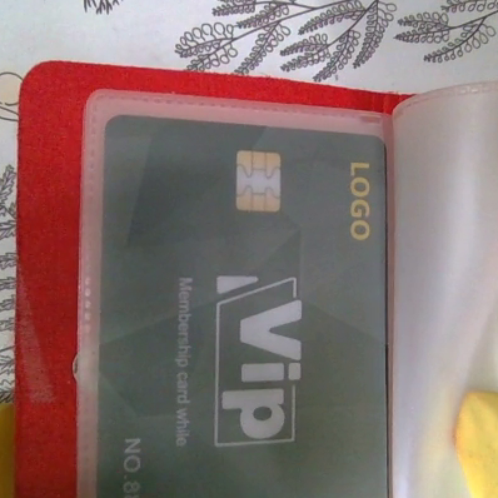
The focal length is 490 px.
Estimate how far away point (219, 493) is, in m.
0.084
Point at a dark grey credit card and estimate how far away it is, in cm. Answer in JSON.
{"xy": [244, 348], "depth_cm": 8.7}
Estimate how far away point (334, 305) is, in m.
0.092
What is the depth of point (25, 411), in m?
0.081
